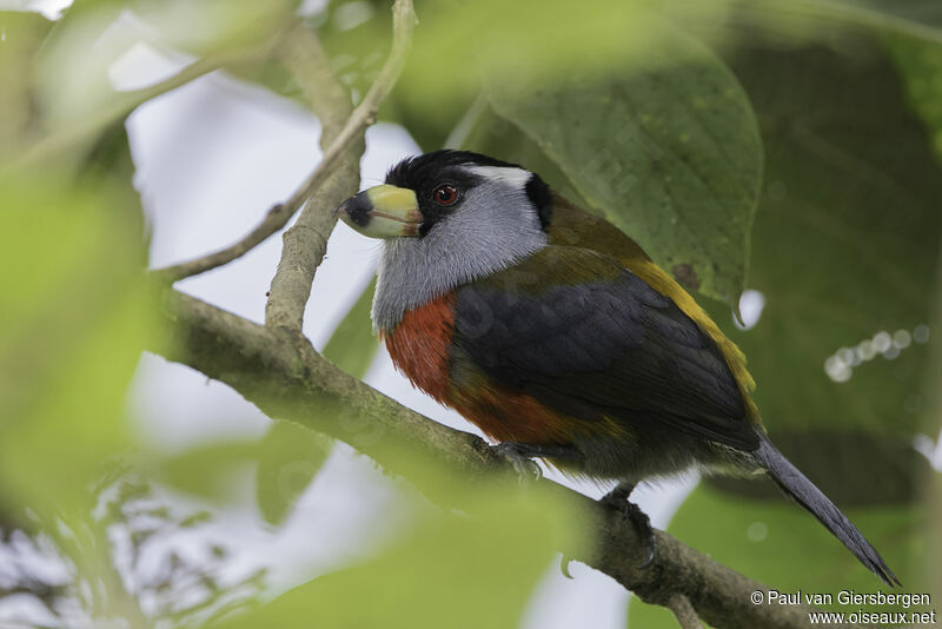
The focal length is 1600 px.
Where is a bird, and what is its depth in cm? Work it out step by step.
Location: (561, 333)
Opposite edges: (363, 192), (895, 578)
Span in the image = √((895 − 363)² + (578 − 192)²) = 657 px
True span ≈ 18.5 cm
Depth = focal length × true span / span in the image = 1600 × 18.5 / 657 = 45.1 cm
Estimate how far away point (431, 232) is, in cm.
49.2
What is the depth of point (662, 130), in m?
0.414
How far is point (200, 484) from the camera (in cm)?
20.3
